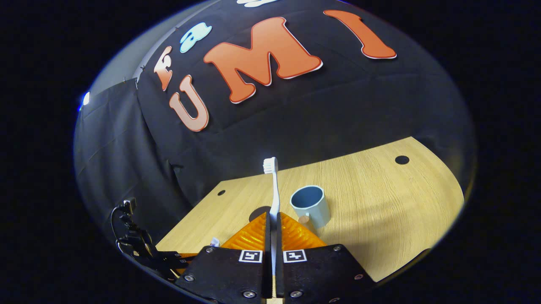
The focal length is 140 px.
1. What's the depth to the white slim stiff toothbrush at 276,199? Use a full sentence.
Along the camera's viewing axis, the white slim stiff toothbrush at 276,199 is 15.8 cm out.
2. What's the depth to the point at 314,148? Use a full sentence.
Along the camera's viewing axis, the point at 314,148 is 53.6 cm out.
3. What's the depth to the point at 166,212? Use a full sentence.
Along the camera's viewing axis, the point at 166,212 is 82.7 cm out.
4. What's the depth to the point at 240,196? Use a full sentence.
Along the camera's viewing axis, the point at 240,196 is 60.4 cm out.
